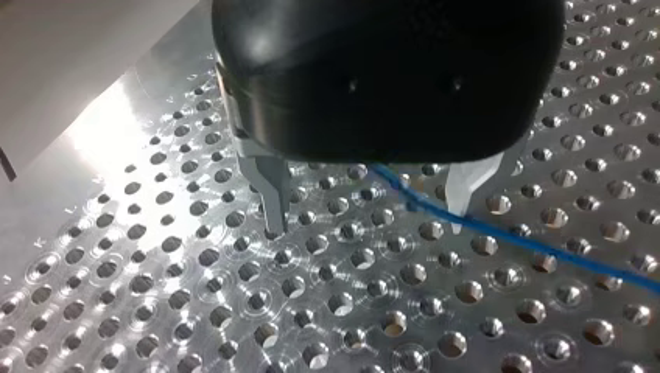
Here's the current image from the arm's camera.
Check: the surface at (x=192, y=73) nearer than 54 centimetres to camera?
yes
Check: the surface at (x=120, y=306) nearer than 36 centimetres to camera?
yes
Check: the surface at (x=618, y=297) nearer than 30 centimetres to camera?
yes
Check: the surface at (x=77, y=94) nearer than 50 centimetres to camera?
yes
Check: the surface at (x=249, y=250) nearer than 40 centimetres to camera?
yes
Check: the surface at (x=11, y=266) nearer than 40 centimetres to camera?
yes
